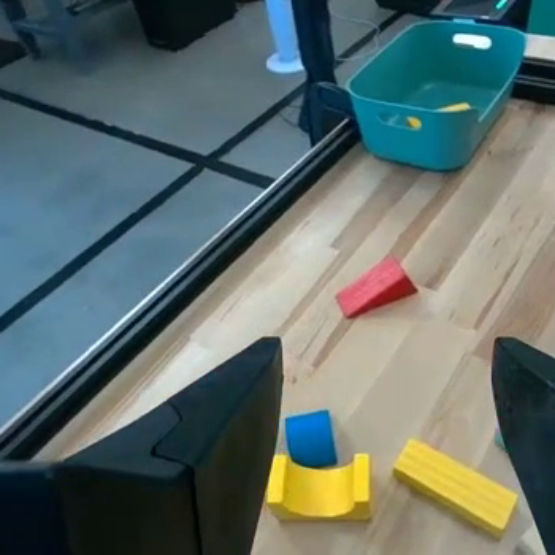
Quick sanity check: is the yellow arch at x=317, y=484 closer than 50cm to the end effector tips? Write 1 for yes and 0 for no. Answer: 1
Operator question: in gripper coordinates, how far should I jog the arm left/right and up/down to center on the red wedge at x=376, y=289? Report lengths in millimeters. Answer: right 14mm, then down 101mm
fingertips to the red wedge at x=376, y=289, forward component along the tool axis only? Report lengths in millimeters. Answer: approx. 297mm
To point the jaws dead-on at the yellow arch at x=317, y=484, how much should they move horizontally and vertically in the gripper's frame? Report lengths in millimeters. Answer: left 28mm, then down 176mm
